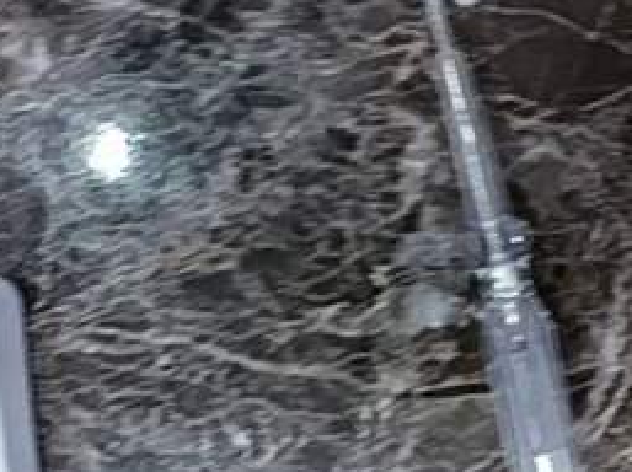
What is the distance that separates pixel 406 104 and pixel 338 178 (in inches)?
0.84

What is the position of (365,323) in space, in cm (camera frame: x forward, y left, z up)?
(17.8, -1.0, -1.8)

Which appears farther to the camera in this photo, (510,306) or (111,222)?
(111,222)

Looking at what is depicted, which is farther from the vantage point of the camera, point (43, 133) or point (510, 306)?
point (43, 133)

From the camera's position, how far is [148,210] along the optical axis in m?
0.19

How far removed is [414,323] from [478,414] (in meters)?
0.02

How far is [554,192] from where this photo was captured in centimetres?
16.7

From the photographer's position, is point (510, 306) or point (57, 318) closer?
point (510, 306)

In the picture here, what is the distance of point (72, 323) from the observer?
0.637 feet

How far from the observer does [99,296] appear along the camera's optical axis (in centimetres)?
19.2

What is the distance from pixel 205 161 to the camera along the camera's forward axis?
0.607 feet

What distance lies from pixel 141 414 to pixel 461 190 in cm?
8.9

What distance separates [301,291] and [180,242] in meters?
0.03

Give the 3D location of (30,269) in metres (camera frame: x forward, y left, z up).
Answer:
(0.197, 0.069, -0.008)

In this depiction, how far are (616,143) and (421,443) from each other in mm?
75

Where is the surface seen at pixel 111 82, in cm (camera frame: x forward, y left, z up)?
(19.0, 4.7, 3.6)

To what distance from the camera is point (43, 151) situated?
7.67 inches

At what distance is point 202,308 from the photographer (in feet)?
0.61

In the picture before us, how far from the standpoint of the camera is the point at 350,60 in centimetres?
17.7

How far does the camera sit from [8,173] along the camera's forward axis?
19.7 centimetres

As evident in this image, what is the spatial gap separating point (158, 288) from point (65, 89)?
0.05m
